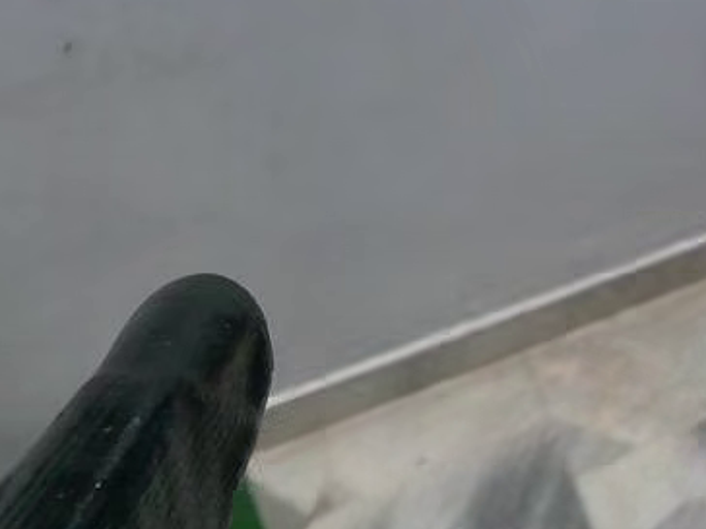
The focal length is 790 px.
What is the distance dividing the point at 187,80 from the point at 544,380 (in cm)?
68.6

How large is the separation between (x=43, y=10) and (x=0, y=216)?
0.804ft

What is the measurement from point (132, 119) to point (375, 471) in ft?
1.927

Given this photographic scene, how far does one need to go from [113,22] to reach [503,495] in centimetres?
76.9

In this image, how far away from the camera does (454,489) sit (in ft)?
3.610

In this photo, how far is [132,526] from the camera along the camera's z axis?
0.213 feet

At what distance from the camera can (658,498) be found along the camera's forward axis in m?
1.004

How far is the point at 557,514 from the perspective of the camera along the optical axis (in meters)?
1.024

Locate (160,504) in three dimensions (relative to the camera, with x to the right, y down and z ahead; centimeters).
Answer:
(-1.7, 2.1, 7.0)

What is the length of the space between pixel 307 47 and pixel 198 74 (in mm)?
133

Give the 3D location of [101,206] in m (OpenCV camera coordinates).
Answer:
(-0.305, -0.070, 1.024)

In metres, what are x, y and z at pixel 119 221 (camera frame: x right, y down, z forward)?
(-0.289, -0.052, 1.039)

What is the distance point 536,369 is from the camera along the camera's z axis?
1.260 metres

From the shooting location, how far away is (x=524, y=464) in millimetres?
1106

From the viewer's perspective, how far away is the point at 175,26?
0.954 m

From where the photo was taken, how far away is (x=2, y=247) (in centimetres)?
101.6

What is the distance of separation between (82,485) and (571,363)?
1.252 metres

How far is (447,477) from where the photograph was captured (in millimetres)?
1124
